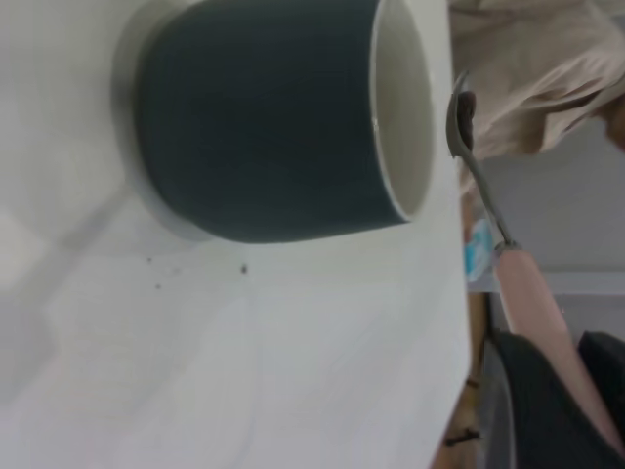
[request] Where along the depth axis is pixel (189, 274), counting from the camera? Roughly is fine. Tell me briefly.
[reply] Estimated at 24 cm.
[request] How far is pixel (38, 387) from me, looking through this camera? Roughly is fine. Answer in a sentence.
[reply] The camera is 17 cm from pixel (38, 387).
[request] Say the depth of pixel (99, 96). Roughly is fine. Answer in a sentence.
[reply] I'd say 20 cm.
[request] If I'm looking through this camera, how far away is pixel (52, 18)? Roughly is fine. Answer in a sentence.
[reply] It's about 18 cm away.
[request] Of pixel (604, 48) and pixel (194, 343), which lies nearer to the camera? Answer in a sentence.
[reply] Pixel (194, 343) is in front.
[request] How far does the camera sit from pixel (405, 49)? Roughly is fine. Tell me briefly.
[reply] Estimated at 22 cm.
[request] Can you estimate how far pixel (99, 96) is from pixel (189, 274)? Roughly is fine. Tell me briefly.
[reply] ~8 cm
